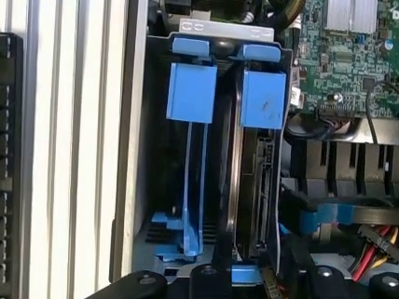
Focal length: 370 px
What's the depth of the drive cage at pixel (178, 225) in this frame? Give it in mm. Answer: 206 mm
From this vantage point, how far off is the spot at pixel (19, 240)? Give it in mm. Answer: 325 mm
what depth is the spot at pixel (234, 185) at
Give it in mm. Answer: 182 mm
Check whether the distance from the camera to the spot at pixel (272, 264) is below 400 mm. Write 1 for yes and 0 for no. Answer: 1
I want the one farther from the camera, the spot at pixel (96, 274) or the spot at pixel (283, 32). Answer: the spot at pixel (96, 274)
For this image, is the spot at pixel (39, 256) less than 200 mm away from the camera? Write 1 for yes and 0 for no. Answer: 0
